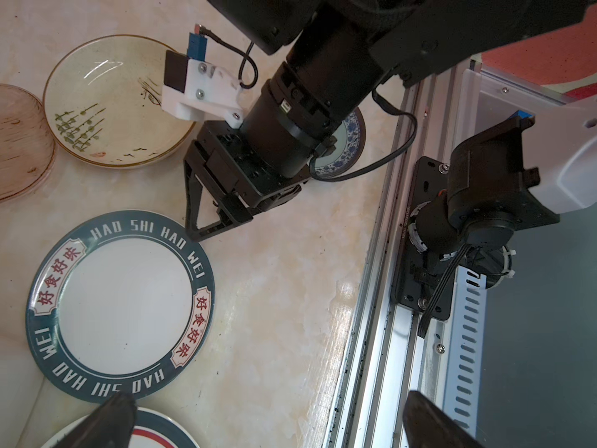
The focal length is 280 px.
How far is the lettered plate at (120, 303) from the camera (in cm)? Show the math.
Real size ≈ 18.9 cm
Opposite edges: (25, 313), (215, 297)
Size in the image = sqrt((215 - 25)^2 + (313 - 297)^2) = 191 px
Distance from the camera = focal length * real size / size in the image = 280 * 18.9 / 191 = 27.7 cm
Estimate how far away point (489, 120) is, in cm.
42.7
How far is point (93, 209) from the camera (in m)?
0.324
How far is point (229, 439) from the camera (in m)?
0.275
